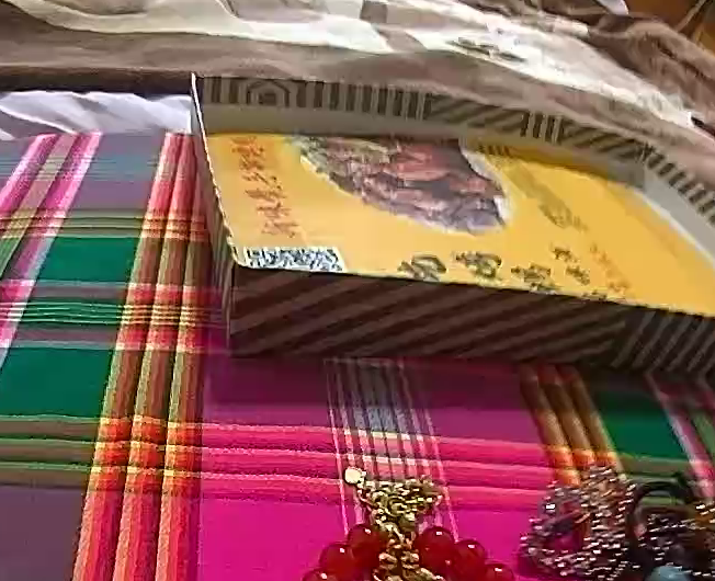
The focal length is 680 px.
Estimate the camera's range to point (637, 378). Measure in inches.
10.4 in.

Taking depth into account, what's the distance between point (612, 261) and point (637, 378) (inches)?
3.8 in.

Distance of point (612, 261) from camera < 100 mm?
No.

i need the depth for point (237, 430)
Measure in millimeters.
192 mm.

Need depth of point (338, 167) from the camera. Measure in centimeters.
36.7 cm.

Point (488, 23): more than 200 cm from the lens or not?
No.

